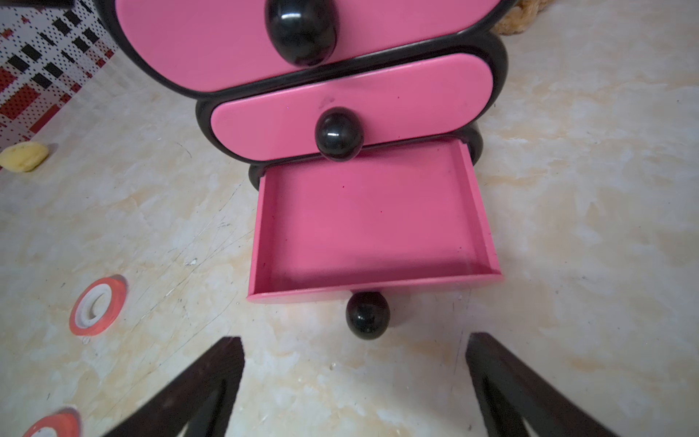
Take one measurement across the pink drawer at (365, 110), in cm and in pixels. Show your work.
Actual span ≈ 17.9 cm
Endpoints: (220, 141), (493, 84)
Span in the image = √((493 - 220)² + (141 - 84)²) = 279 px
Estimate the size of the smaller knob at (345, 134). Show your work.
Actual span ≈ 3.0 cm
Endpoints: (315, 134), (363, 134)
Span in the image = 363 - 315 = 48 px
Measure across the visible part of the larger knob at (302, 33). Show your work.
Actual span ≈ 2.7 cm
Endpoints: (267, 33), (337, 33)
Span in the image = 337 - 267 = 70 px
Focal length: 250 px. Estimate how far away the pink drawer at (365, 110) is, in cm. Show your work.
Depth = focal length × actual span / span in the image = 250 × 17.9 / 279 = 16.0 cm
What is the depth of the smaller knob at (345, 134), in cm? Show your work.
Depth = focal length × actual span / span in the image = 250 × 3.0 / 48 = 15.6 cm
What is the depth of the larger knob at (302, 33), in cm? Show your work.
Depth = focal length × actual span / span in the image = 250 × 2.7 / 70 = 9.6 cm
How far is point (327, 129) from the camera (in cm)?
14.9
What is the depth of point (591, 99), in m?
0.24
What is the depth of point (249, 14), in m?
0.11
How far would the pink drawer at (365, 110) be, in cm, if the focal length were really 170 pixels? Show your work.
Depth = focal length × actual span / span in the image = 170 × 17.9 / 279 = 10.9 cm
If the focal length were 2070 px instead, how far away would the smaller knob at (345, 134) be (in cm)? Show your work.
Depth = focal length × actual span / span in the image = 2070 × 3.0 / 48 = 129.4 cm
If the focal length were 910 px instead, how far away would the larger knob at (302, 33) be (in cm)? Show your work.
Depth = focal length × actual span / span in the image = 910 × 2.7 / 70 = 35.1 cm
